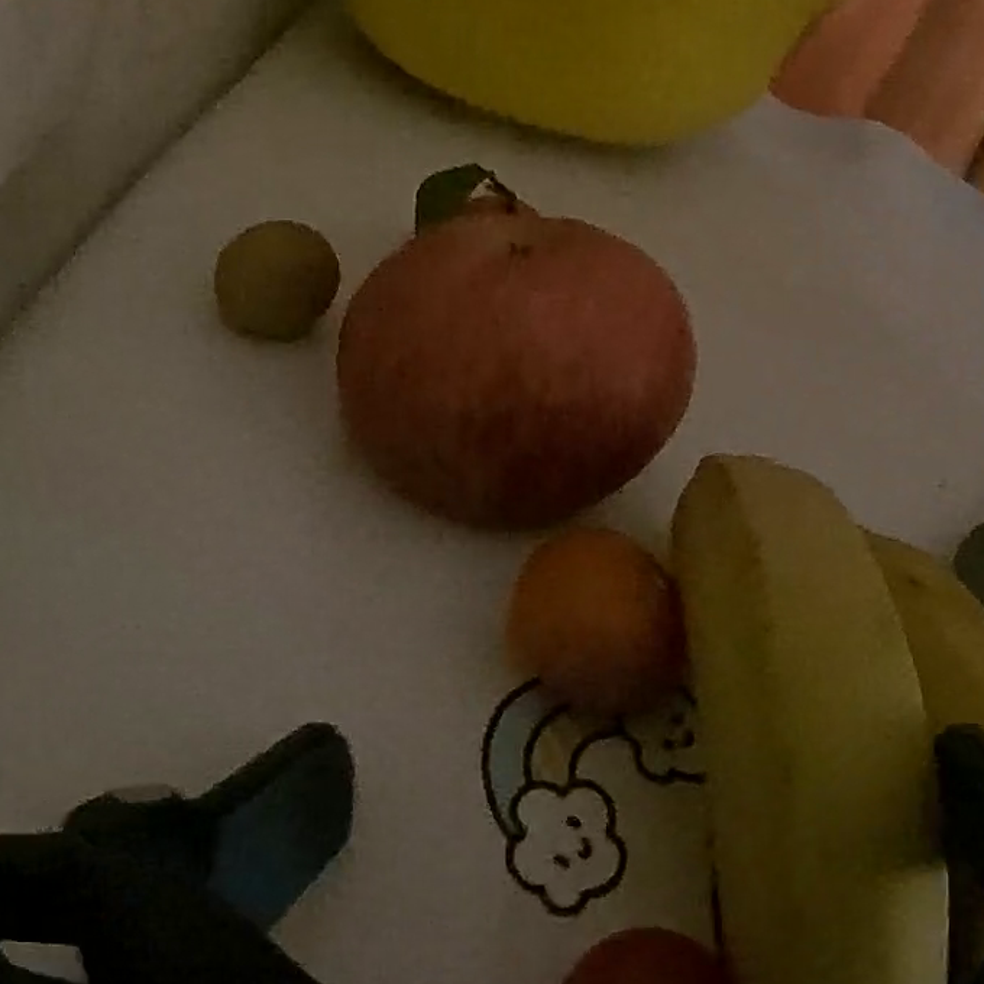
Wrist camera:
the red apple at pixel (x=514, y=368) real width = 67 mm
